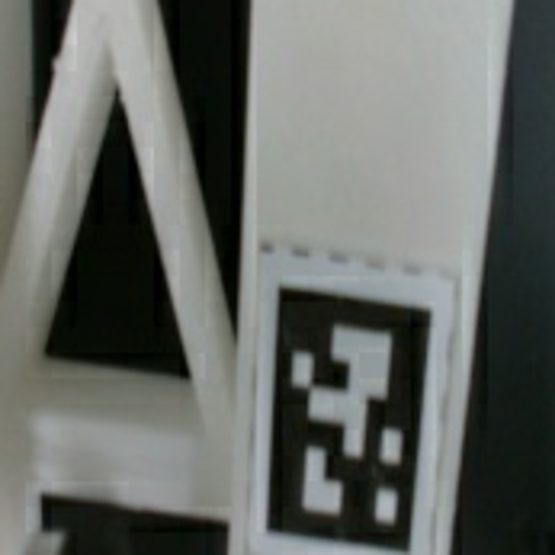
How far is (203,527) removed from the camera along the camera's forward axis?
102 millimetres

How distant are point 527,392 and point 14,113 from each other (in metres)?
0.097

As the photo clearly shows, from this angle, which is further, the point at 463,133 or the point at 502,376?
the point at 502,376

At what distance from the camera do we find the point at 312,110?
0.061m

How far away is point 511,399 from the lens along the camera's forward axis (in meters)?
0.098

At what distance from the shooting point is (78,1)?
0.225ft

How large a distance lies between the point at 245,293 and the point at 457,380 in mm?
28

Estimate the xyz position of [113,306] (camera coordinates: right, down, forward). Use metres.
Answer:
(-0.031, 0.003, 0.096)

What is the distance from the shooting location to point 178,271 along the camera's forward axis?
0.241ft

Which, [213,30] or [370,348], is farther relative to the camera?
[213,30]

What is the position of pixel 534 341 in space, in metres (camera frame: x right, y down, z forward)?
(0.049, 0.007, 0.096)

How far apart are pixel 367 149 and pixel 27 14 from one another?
62mm

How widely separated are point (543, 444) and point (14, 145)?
4.00 inches

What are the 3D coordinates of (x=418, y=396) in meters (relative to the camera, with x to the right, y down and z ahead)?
(0.019, 0.009, 0.066)

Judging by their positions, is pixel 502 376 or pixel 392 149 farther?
pixel 502 376

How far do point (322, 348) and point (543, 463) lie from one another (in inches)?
2.36

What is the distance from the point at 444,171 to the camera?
62 mm

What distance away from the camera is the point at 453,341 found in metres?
0.065

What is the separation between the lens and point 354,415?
67 mm

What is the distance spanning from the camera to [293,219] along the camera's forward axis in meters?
0.063

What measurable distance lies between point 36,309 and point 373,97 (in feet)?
0.173
